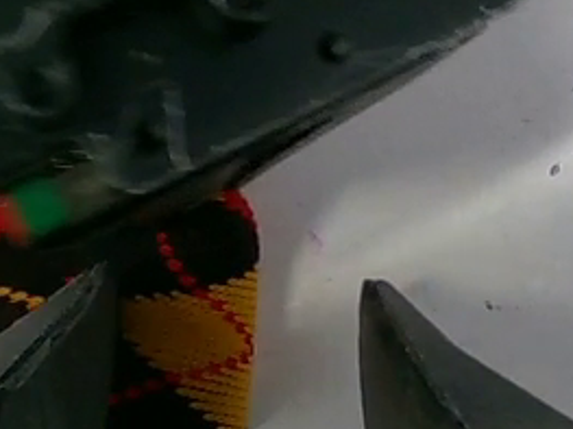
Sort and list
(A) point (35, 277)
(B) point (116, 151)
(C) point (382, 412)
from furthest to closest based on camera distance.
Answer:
(A) point (35, 277)
(C) point (382, 412)
(B) point (116, 151)

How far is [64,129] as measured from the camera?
77 millimetres

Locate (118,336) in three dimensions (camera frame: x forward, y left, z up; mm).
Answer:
(165, 32, -24)

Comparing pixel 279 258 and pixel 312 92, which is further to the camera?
pixel 279 258

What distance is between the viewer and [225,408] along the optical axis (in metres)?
0.168

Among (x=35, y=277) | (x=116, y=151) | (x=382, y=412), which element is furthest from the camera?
(x=35, y=277)

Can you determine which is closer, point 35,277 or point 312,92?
point 312,92

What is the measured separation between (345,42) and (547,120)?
106 millimetres

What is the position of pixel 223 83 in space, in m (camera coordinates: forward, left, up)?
(0.081, 0.006, 0.012)

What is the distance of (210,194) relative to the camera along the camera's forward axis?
0.409 ft

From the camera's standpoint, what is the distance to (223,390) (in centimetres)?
16.8

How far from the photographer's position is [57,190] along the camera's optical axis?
81 mm

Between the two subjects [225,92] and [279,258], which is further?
[279,258]

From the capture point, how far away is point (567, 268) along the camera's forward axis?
176 mm

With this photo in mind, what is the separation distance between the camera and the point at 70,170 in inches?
3.17

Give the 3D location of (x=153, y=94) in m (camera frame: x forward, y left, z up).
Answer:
(0.079, 0.012, 0.011)

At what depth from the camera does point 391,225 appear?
180 millimetres

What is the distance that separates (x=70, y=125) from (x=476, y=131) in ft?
0.389

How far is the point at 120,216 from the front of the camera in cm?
9.6

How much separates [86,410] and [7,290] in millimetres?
60

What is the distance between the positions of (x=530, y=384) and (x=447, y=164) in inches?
1.89

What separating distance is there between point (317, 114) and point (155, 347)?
0.086 metres

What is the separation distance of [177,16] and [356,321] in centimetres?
11.1
